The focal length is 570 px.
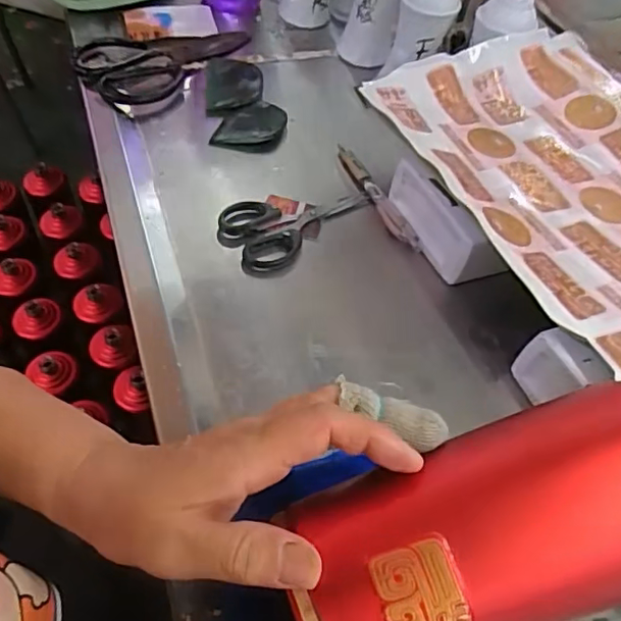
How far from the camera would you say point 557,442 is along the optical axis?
24.1 cm

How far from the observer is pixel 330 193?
508mm

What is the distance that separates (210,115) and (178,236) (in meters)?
0.167

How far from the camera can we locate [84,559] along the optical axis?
326 mm

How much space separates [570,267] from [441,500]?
24.1cm

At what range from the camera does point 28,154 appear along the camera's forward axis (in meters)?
1.444

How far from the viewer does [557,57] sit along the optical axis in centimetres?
56.0

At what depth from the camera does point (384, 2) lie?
59.6 cm

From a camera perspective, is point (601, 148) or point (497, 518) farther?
point (601, 148)

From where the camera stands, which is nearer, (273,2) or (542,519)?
(542,519)

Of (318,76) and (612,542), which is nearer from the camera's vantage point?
(612,542)

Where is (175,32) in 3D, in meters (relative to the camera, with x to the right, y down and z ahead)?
(-0.147, -0.295, 0.627)

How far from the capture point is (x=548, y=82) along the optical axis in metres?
0.555

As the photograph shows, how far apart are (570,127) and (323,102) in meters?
0.233

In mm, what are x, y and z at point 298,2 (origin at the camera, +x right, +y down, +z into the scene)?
(-17, -334, 658)

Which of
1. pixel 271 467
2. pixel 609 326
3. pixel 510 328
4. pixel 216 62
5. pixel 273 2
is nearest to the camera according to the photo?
pixel 271 467

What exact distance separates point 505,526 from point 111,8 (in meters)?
0.644

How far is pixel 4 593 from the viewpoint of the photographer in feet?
0.772

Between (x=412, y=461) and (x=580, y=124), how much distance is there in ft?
1.344

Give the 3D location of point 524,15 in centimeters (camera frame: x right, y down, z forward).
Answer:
(18.9, -26.2, 55.8)

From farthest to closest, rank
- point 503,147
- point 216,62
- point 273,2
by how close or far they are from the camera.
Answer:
1. point 273,2
2. point 216,62
3. point 503,147

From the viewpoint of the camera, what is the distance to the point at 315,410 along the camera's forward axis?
23.0 centimetres

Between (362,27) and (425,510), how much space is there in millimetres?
542
